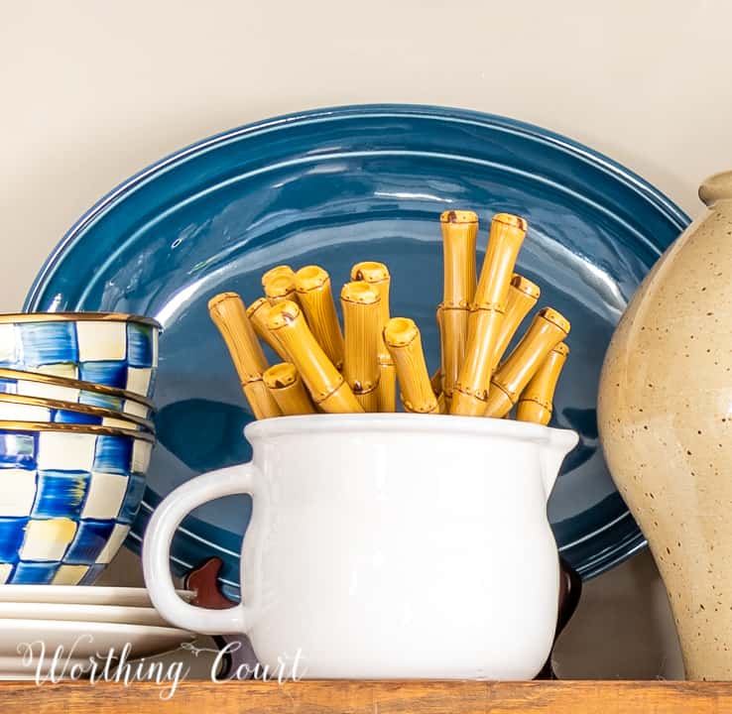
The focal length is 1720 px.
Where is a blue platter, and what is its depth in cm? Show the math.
Pixel: (337, 229)
Edge pixels: (35, 284), (655, 259)
Size in the image = sqrt((655 - 35)^2 + (284 - 259)^2) = 621 px
Real size: about 31.4 cm
Distance from the camera = focal length * real size / size in the image = 1720 * 31.4 / 621 = 87.0 cm
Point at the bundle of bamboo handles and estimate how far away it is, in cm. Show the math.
Pixel: (399, 341)
Edge pixels: (229, 347), (568, 326)
Size in the image = sqrt((568 - 229)^2 + (347 - 326)^2) = 340 px
Real size: about 14.3 cm
Distance from the camera = focal length * real size / size in the image = 1720 * 14.3 / 340 = 72.3 cm
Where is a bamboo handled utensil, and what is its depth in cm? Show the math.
Pixel: (488, 314)
Edge pixels: (464, 414), (510, 215)
Size in the image = sqrt((510 - 464)^2 + (414 - 215)^2) = 204 px
Real size: about 8.5 cm
Distance from the camera = focal length * real size / size in the image = 1720 * 8.5 / 204 = 71.7 cm
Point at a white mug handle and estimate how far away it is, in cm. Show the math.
Pixel: (164, 540)
Edge pixels: (183, 628), (201, 475)
Size in the image = sqrt((201 - 183)^2 + (628 - 475)^2) = 154 px
Real size: about 6.3 cm
Distance from the camera = focal length * real size / size in the image = 1720 * 6.3 / 154 = 70.4 cm
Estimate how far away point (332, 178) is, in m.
0.880
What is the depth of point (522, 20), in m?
0.950
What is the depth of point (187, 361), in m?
0.866
